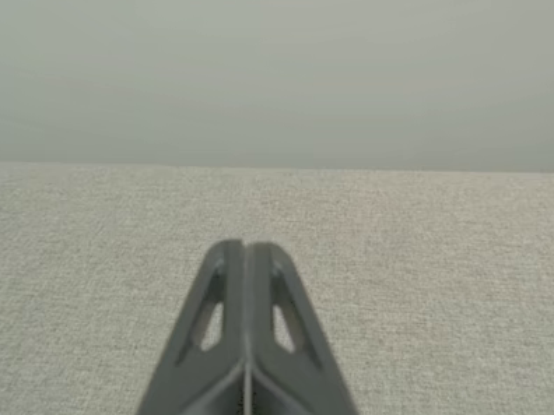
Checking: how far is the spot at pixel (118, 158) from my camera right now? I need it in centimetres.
71.8 cm.
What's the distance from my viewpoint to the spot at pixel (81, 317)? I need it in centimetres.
31.7 cm.
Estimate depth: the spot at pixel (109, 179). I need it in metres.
0.446 m.
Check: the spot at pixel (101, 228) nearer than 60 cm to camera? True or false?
True.
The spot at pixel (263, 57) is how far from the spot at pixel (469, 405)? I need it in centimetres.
42.3 cm.
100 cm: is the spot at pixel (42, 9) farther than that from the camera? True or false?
False.
